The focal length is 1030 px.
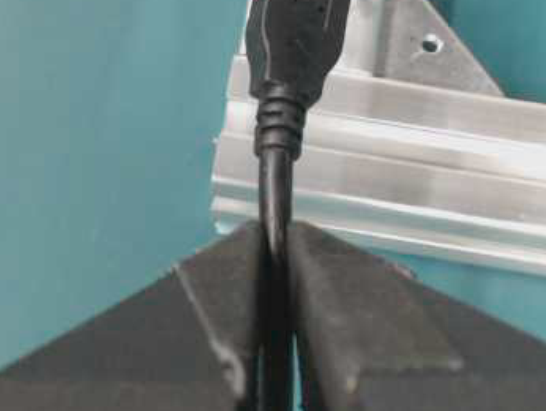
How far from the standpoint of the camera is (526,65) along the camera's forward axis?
0.859 feet

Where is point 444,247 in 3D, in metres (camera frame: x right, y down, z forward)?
(0.039, 0.010, 0.234)

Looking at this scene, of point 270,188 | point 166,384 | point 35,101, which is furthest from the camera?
point 35,101

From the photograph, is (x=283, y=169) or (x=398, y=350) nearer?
(x=398, y=350)

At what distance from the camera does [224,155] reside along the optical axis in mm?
217

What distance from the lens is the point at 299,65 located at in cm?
15.5

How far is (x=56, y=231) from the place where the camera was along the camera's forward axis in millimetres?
241

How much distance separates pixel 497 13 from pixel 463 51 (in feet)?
0.129

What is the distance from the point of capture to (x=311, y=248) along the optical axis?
0.448ft

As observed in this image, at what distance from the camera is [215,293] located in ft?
0.386

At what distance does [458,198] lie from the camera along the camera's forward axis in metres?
0.217

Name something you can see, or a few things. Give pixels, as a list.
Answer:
- wire [297,15]

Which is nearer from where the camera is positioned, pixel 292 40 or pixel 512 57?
pixel 292 40

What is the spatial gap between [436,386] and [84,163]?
168 mm

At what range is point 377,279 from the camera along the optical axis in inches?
4.79

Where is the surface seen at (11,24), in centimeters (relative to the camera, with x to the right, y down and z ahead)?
(-6.6, -4.6, 25.7)

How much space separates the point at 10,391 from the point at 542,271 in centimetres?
17.0

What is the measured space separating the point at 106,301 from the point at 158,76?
58 mm
